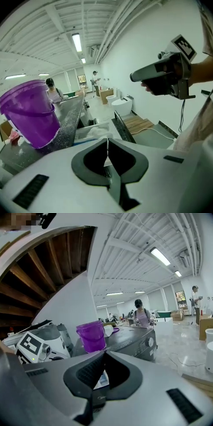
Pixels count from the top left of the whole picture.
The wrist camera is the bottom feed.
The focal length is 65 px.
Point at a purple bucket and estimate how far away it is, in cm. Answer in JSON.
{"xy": [91, 335], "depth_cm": 33.4}
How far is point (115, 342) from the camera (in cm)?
40.2
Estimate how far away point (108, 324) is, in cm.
142.1
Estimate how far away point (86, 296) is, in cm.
176.2
